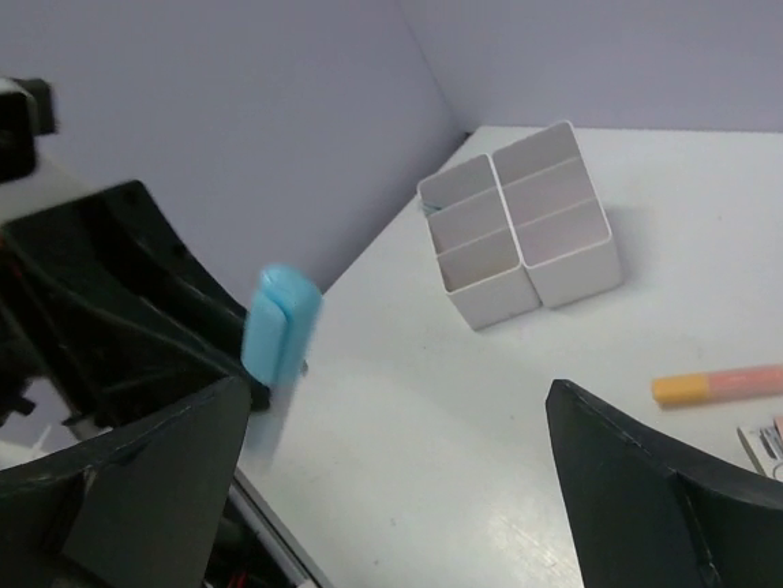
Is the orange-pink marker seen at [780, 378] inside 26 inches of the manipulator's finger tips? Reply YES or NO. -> YES
